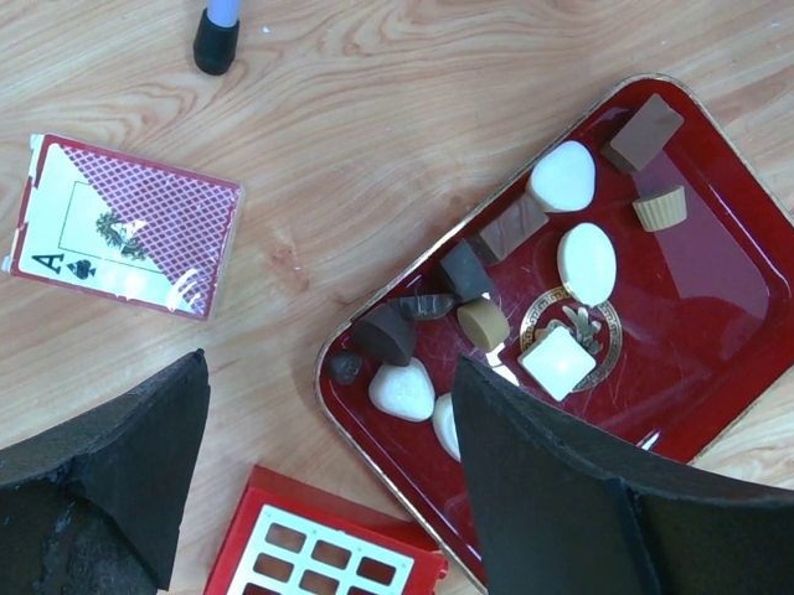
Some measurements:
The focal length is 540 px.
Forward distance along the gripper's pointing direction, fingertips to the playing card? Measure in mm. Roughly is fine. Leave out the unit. 99
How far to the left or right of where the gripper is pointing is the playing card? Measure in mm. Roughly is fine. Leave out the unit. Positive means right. -92
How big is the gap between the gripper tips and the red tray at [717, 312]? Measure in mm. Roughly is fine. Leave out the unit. 246
